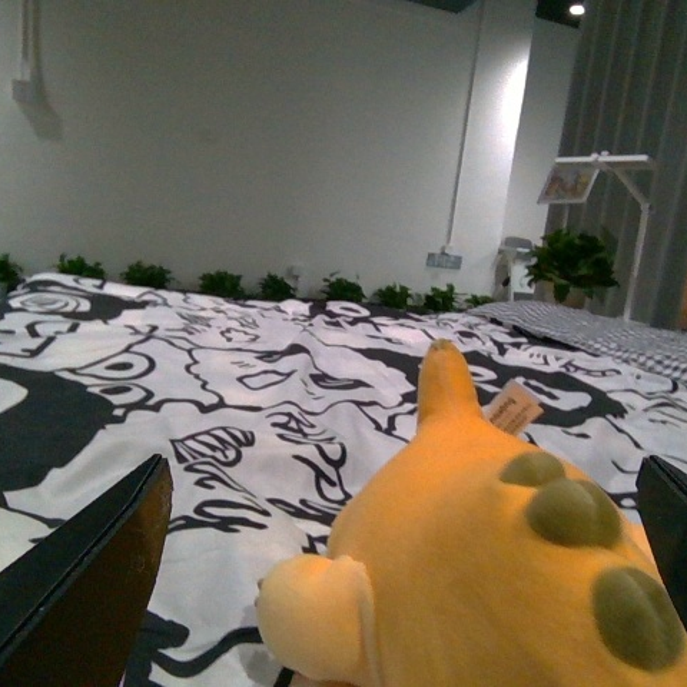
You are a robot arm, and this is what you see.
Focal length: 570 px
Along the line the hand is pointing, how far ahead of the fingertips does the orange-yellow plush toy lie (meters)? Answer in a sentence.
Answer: To be level with the orange-yellow plush toy, the gripper must still advance 0.031 metres.
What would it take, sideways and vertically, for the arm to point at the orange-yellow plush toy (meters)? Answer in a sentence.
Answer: To line the gripper up with the orange-yellow plush toy, it should move 0.027 metres to the right and 0.061 metres down.
